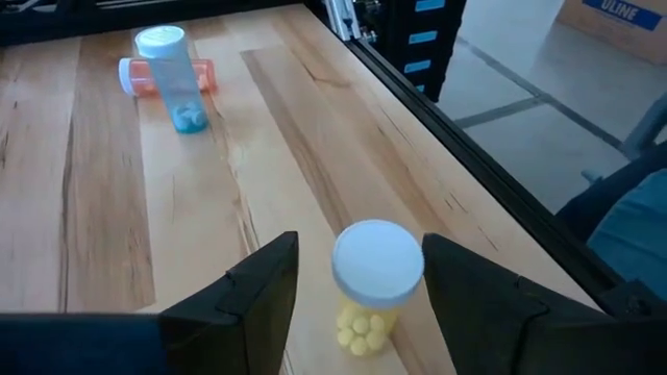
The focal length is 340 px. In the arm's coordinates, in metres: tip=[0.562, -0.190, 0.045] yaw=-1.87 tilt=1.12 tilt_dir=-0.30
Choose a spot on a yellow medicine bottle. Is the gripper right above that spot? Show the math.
Yellow medicine bottle: at (377, 273)
Where the gripper would land: (367, 249)
Error right in the image: about 0.002 m
Error up in the image: about -0.014 m
Image right, in the arm's axes = (cos(yaw), sin(yaw)) = (cos(-1.87), sin(-1.87)) = (-0.295, -0.956)
Image up, in the arm's axes = (-sin(yaw), cos(yaw)) = (0.956, -0.295)
Move = error right * image right + error up * image up = 0.002 * (-0.295, -0.956) + (-0.014) * (0.956, -0.295) = (-0.014, 0.002) m
Target = tip + move = (0.562, -0.190) + (-0.014, 0.002) = (0.548, -0.188) m
Length of the move = sqrt((-0.014)^2 + 0.002^2) = 0.014 m
Lined up (within 0.02 m)? 0.014 < 0.02, so yes
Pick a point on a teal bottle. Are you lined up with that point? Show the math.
Teal bottle: at (167, 73)
Where the gripper would land: (367, 249)
Error right in the image: about -0.108 m
Error up in the image: about 0.122 m
Image right, in the arm's axes = (cos(yaw), sin(yaw)) = (cos(-1.87), sin(-1.87)) = (-0.295, -0.956)
Image up, in the arm's axes = (-sin(yaw), cos(yaw)) = (0.956, -0.295)
Move = error right * image right + error up * image up = -0.108 * (-0.295, -0.956) + 0.122 * (0.956, -0.295) = (0.148, 0.067) m
Target = tip + move = (0.562, -0.190) + (0.148, 0.067) = (0.710, -0.123) m
Length of the move = sqrt(0.148^2 + 0.067^2) = 0.162 m
Lined up (within 0.02 m)? 0.162 >= 0.02, so no
